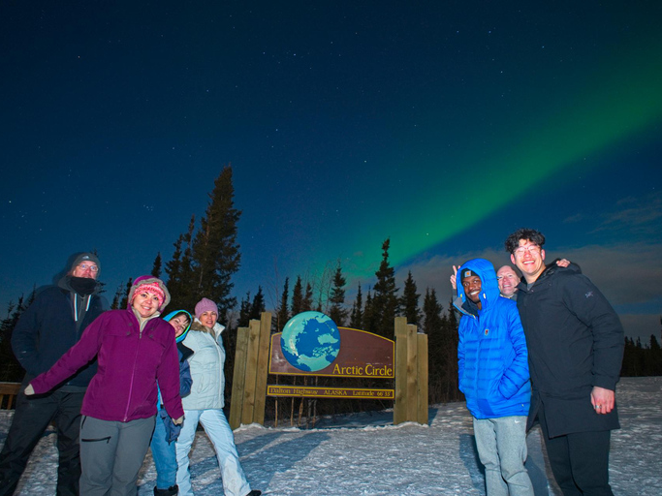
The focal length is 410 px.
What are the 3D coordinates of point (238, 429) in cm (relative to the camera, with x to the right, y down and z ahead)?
(-159, 316, 712)

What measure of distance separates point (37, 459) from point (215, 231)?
71.3ft

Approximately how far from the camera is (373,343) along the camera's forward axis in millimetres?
7940

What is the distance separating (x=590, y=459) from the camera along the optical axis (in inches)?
82.3

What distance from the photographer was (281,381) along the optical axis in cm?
1401

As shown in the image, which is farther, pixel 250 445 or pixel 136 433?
pixel 250 445

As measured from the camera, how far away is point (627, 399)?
8.93 meters

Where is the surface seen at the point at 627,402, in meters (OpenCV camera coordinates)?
(6.38, 3.33, 8.53)

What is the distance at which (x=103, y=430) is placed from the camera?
240 cm

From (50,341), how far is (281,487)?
2399 mm

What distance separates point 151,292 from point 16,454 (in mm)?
1400

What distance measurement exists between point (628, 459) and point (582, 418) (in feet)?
11.4

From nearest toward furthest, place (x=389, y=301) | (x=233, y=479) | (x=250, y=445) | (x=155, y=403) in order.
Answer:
(x=155, y=403), (x=233, y=479), (x=250, y=445), (x=389, y=301)

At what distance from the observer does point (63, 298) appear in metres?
3.13

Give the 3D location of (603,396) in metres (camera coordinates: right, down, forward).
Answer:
(1.43, 0.78, 2.08)

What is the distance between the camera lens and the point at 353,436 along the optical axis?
6.64 m

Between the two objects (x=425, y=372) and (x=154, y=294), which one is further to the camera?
(x=425, y=372)

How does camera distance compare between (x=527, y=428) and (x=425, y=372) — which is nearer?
(x=527, y=428)

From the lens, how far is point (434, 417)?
8522 mm

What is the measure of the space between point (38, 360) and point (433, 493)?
3396 millimetres

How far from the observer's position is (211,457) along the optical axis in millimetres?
5076

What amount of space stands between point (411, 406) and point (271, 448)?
116 inches

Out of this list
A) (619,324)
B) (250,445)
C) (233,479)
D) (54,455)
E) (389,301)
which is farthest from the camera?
(389,301)
